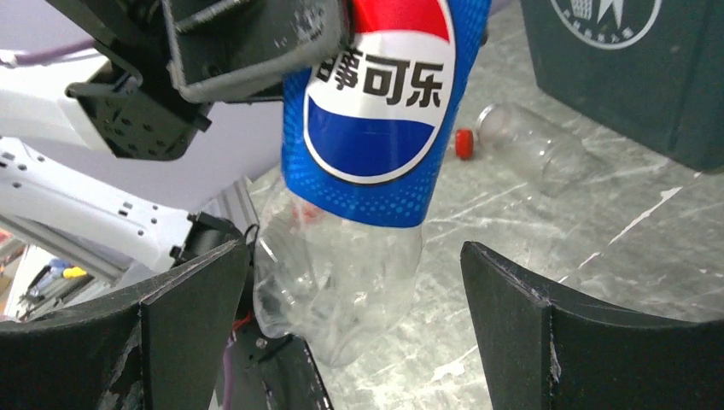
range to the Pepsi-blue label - 0.086 m
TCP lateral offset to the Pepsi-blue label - 0.006 m right
